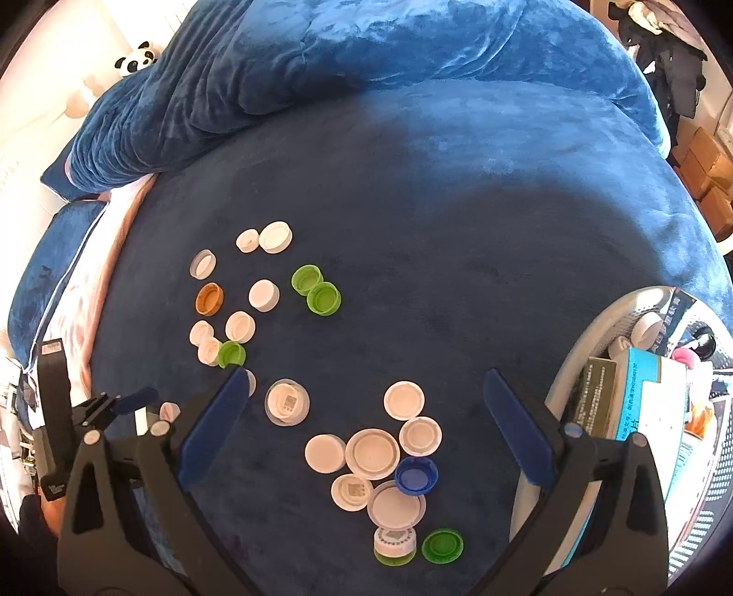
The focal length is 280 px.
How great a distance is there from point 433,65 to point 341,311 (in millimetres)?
428

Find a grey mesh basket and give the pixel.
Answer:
[568,367]

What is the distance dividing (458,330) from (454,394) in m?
0.052

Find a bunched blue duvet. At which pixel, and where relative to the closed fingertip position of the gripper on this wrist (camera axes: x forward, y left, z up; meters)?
[367, 55], offset (0.195, -0.007, 0.406)

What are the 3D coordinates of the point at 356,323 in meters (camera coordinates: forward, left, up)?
(0.243, 0.005, -0.027)

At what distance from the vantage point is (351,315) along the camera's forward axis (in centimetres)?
24.8

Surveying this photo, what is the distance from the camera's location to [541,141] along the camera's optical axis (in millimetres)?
288

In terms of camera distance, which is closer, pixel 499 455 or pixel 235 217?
pixel 499 455

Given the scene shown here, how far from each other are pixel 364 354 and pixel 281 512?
0.159 m

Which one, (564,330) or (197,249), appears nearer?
(564,330)

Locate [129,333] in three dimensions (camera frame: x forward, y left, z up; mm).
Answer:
(327, 366, -64)

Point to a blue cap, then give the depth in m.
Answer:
(416,476), 0.166 m

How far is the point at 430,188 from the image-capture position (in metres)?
0.293

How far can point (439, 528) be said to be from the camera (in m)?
0.146

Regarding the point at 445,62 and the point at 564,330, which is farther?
the point at 445,62

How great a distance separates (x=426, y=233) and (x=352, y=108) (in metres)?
0.318

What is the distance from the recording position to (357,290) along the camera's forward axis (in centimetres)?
25.8

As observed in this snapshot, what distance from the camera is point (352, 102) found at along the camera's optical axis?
43.3 cm

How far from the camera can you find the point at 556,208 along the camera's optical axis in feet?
0.793

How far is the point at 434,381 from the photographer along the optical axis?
0.203 meters
